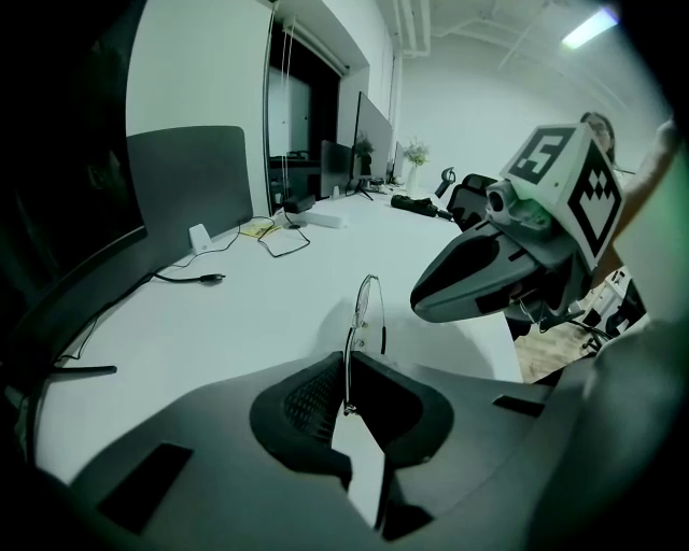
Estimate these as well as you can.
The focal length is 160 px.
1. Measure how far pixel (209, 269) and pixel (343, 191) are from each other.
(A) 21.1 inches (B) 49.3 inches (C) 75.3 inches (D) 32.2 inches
(D)
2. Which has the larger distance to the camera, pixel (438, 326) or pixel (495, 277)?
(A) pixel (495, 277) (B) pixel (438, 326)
(B)
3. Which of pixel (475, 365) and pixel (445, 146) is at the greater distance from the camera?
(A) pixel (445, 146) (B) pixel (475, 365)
(A)
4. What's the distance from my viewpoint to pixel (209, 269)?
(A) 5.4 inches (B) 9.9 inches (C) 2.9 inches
(B)
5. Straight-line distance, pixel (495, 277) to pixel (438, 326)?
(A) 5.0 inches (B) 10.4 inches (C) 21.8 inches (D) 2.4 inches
(A)
